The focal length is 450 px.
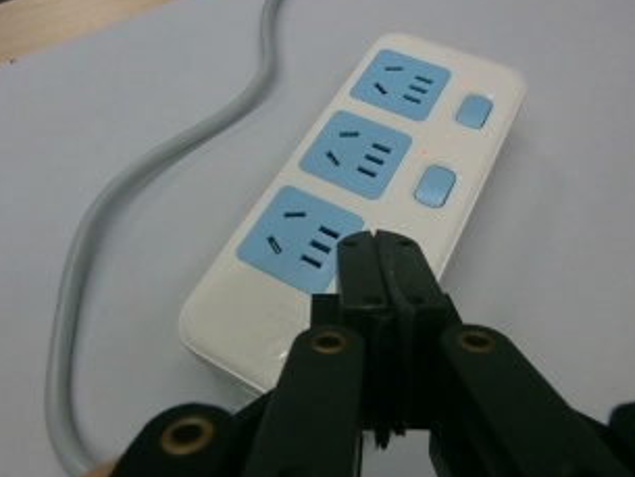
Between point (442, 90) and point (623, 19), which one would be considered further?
point (623, 19)

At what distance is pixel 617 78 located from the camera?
0.23 metres

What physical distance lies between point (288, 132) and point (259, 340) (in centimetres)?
11.5

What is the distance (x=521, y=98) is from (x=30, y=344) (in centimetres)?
21.9

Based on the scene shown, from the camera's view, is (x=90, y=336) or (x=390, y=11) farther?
(x=390, y=11)

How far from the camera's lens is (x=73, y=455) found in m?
0.15

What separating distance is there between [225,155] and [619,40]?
0.22 metres

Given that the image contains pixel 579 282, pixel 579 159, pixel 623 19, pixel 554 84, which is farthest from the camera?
pixel 623 19

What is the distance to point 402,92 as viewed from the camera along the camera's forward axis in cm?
18.7

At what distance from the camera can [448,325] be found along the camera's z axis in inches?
3.10

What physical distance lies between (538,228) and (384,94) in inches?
3.39

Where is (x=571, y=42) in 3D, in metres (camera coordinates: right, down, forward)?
(0.141, -0.109, 0.243)

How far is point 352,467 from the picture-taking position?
0.161ft

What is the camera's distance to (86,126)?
231mm

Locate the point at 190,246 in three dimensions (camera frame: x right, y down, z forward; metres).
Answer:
(-0.053, 0.004, 0.193)

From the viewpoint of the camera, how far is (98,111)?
235 millimetres

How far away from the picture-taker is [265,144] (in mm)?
218

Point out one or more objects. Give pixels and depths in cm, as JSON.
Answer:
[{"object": "strip", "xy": [369, 173], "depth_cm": 16.9}]
